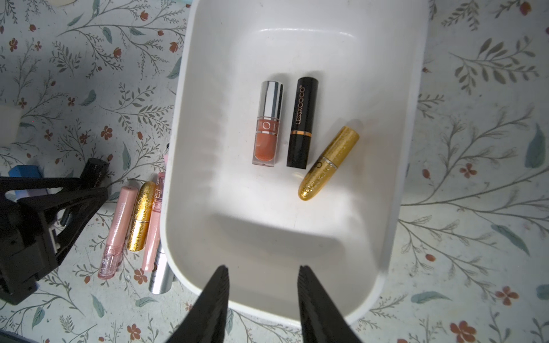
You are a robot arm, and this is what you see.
### I'm trying to figure out where the gold glitter lipstick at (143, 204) is compared to the tips of the gripper fingers. Can you give me x, y, z in mm? The axes follow the camera: x right, y down, z forward.
-139, -12, 123

